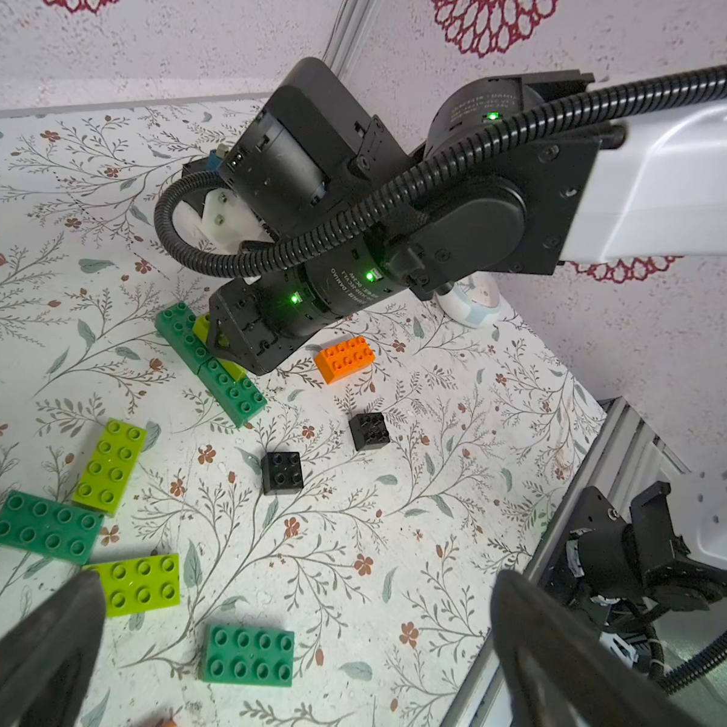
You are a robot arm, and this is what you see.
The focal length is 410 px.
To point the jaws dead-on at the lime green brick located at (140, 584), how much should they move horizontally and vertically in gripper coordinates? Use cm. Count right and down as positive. (-11.4, 17.2)
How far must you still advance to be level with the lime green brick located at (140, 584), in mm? 125
